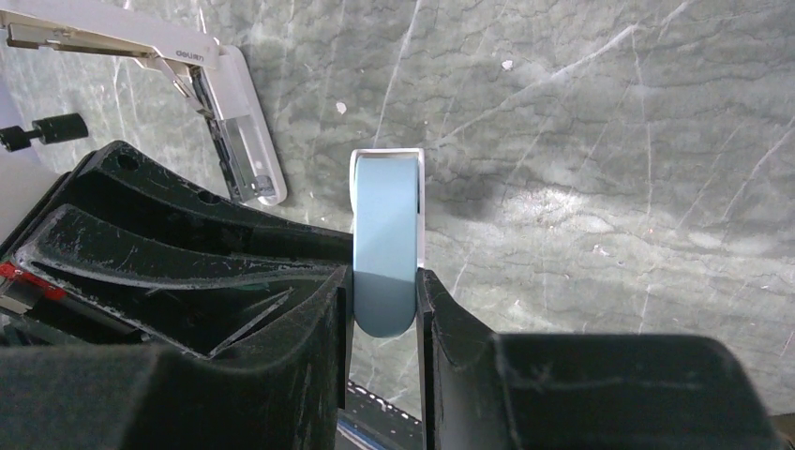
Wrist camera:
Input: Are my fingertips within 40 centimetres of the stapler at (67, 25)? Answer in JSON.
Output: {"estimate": true}
